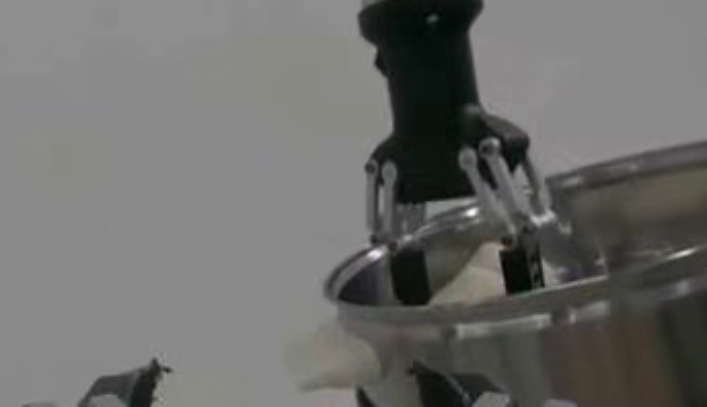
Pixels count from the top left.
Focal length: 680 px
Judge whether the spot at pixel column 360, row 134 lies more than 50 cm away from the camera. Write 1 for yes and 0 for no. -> 1
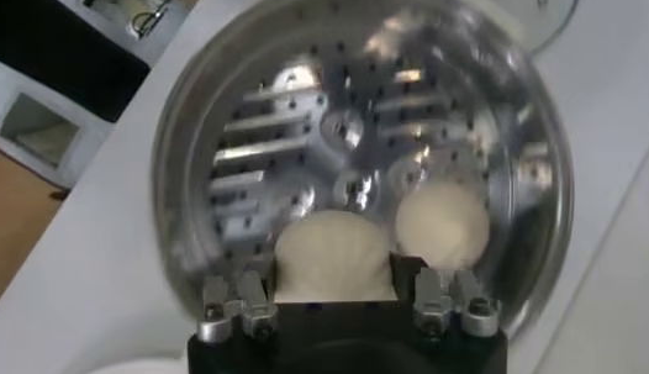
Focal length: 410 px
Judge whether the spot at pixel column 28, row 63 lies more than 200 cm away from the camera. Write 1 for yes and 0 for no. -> 0
